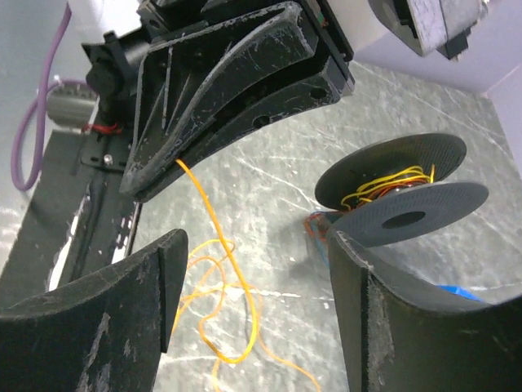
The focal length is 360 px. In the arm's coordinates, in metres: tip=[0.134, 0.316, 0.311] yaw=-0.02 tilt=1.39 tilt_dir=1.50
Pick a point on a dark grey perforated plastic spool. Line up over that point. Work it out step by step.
Dark grey perforated plastic spool: pixel (417, 210)
Where the gripper would land: (184, 335)
Gap right in the picture ≈ 0.237 m
Gap up in the picture ≈ 0.132 m
Picture right, in the arm's axes = (cos(yaw), sin(yaw)) = (cos(-0.02), sin(-0.02)) = (1.000, -0.020)
Picture up, in the arm's axes = (-sin(yaw), cos(yaw)) = (0.020, 1.000)
Move = gap right × picture right + gap up × picture up = 0.237 × (1.000, -0.020) + 0.132 × (0.020, 1.000) = (0.240, 0.127) m
New position = tip + move = (0.134, 0.316) + (0.240, 0.127) = (0.374, 0.443) m
Distance to move = √(0.240² + 0.127²) = 0.272 m
Lined up already (within 0.02 m)? 0.272 ≥ 0.02, so no
